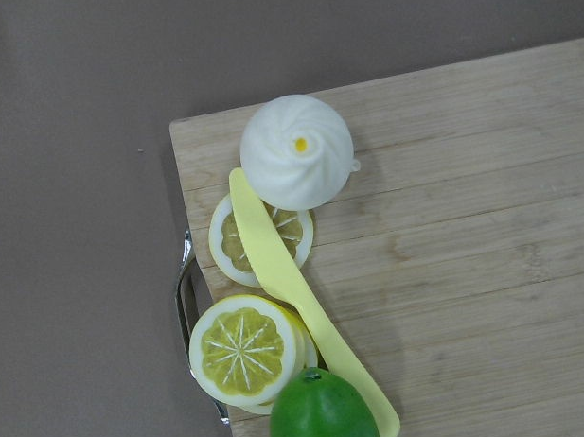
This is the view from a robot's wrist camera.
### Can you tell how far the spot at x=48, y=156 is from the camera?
approximately 26.6 cm

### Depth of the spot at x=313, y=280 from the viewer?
approximately 25.1 cm

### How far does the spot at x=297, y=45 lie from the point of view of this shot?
approximately 26.4 cm

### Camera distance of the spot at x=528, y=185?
approximately 24.8 cm

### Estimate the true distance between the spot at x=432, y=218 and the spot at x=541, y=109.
approximately 8.7 cm

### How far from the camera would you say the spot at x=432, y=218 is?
approximately 24.9 cm

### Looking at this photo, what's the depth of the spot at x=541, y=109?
approximately 24.8 cm

